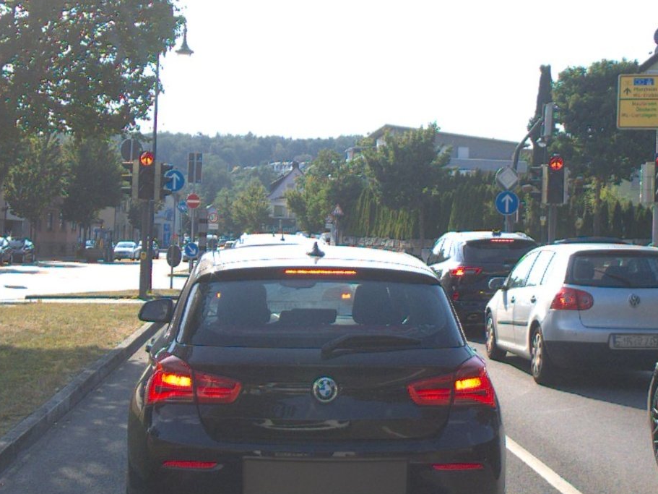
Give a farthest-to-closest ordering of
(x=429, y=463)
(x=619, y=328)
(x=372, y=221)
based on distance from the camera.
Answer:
(x=372, y=221), (x=619, y=328), (x=429, y=463)

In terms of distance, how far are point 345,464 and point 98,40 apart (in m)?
12.7

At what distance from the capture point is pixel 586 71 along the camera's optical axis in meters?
55.1

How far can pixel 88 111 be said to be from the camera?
1674 cm

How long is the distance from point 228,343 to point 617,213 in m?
54.9

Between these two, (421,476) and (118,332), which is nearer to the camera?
(421,476)

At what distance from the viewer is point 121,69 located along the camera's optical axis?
15.7m

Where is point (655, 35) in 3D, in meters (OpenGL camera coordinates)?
(21.11, 13.00, -76.47)

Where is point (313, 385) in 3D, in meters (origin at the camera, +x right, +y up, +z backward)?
(-0.07, -0.55, -4.84)

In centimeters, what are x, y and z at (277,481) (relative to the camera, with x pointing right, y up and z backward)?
(-21, -91, -477)

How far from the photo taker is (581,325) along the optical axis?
12157 millimetres

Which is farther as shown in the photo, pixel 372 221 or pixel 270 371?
pixel 372 221

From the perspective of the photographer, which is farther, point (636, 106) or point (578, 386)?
point (636, 106)

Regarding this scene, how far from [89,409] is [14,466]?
2.81m

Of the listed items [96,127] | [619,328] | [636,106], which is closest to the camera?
[619,328]

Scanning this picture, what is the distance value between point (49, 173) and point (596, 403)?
223 ft

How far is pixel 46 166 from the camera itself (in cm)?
7590

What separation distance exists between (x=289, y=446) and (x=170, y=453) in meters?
0.50

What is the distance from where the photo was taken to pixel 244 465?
4.83 m

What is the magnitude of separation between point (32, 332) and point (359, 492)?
1267cm

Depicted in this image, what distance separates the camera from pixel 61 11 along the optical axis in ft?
47.7

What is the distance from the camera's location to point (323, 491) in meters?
4.85

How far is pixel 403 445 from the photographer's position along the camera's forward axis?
4.83m
